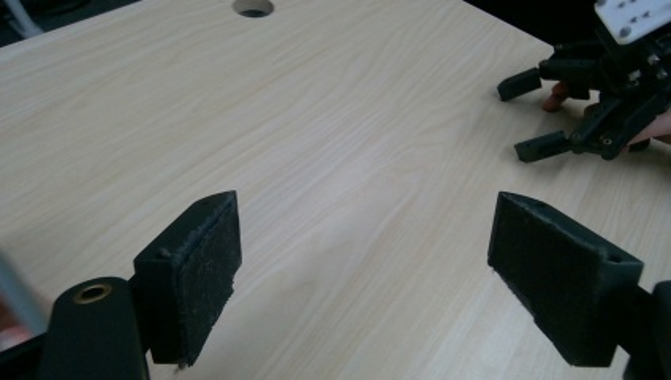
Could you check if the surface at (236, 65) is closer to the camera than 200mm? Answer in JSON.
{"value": false}

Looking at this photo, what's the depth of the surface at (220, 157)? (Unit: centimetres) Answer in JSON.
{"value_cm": 28.2}

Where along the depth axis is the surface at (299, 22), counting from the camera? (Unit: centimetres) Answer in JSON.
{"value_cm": 40.4}

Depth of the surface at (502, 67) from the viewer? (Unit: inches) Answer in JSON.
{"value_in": 16.2}

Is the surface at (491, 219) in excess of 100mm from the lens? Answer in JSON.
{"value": true}

